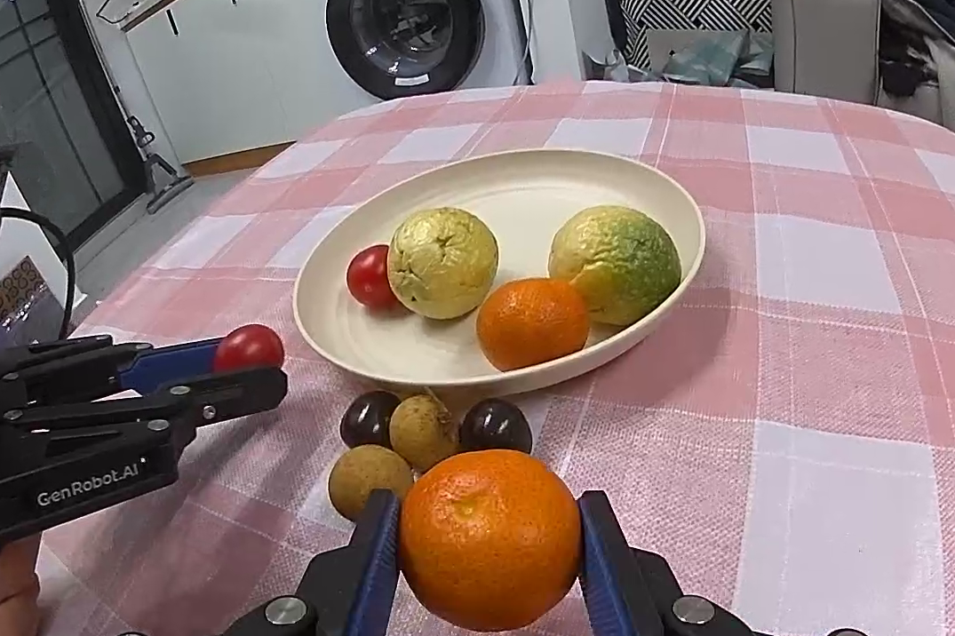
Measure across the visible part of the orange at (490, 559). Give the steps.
True size ≈ 3.9 cm
Endpoints: (490, 449), (490, 632)
Apparent size = 632 − 449 = 183 px
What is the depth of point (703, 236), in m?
0.215
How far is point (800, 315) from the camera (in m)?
0.209
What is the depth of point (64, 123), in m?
1.609
